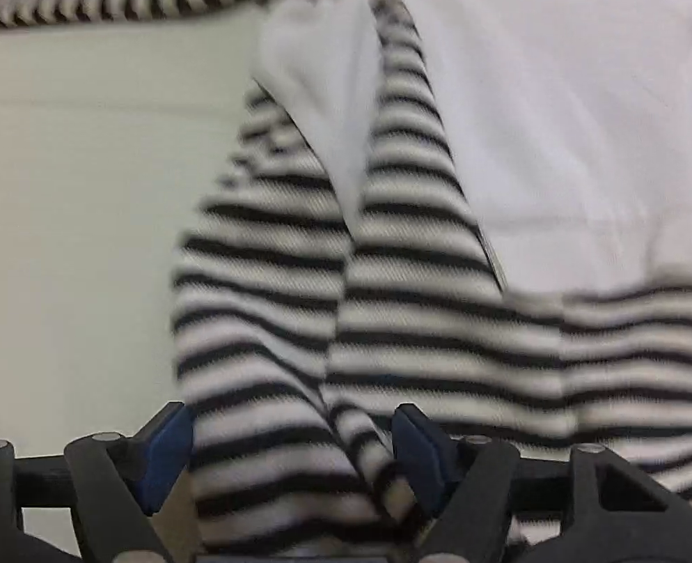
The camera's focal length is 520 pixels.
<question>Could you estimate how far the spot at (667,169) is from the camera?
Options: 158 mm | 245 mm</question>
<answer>245 mm</answer>
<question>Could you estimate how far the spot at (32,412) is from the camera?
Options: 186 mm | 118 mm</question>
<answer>186 mm</answer>
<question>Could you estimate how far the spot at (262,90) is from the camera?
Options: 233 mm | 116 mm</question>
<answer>233 mm</answer>
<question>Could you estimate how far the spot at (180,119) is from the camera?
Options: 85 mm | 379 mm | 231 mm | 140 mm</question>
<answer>231 mm</answer>
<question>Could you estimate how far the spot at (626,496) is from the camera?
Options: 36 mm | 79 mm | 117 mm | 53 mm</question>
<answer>79 mm</answer>
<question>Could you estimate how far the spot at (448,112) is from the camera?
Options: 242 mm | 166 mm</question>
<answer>242 mm</answer>
